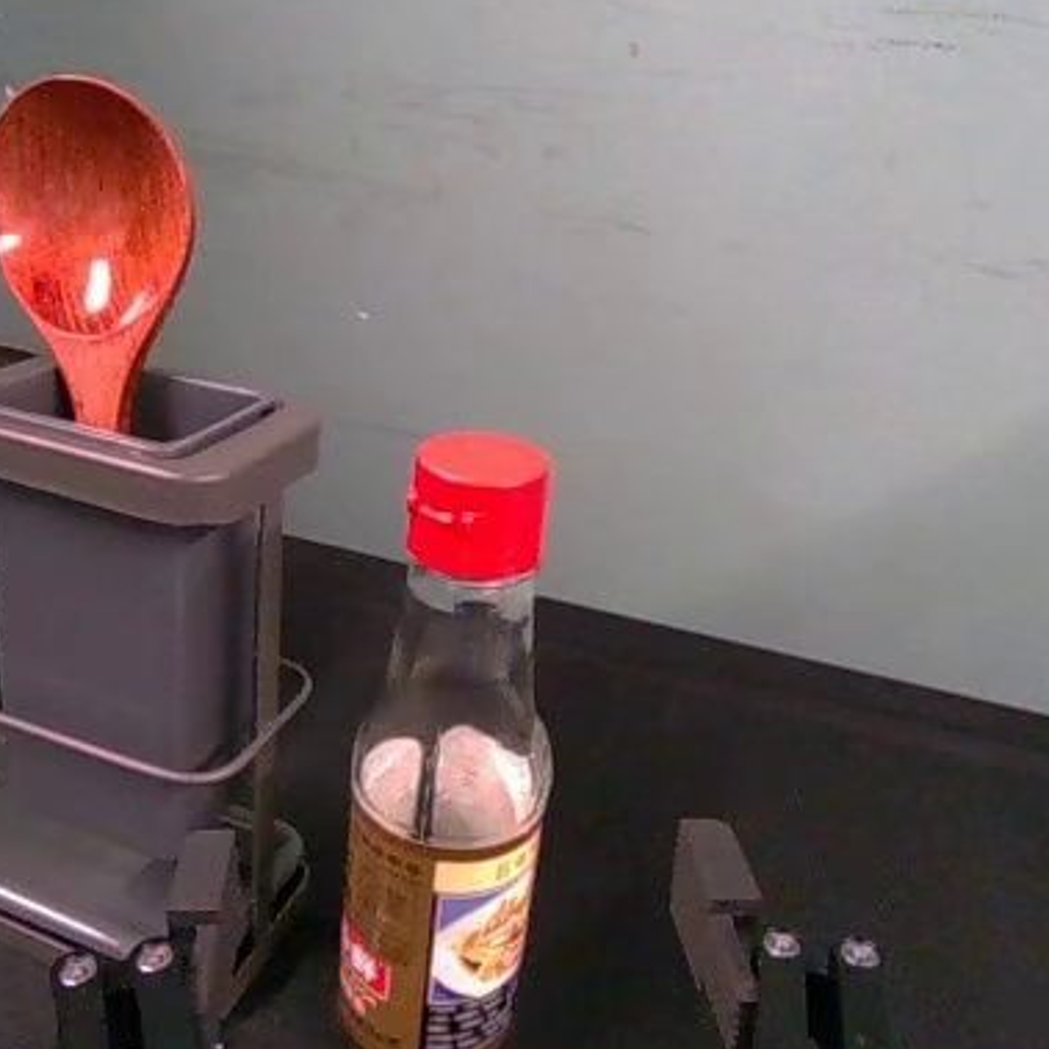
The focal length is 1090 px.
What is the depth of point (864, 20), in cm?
66.9
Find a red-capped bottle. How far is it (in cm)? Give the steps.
Position in the image: (449, 748)
Edges: (356, 748), (549, 761)
Span in pixels = √((549 - 356)² + (761 - 748)²) = 193 px
Actual span ≈ 4.4 cm
Distance = focal length × actual span / span in pixels = 1090 × 4.4 / 193 = 24.8 cm
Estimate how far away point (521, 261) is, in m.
0.797
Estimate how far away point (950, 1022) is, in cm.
32.0
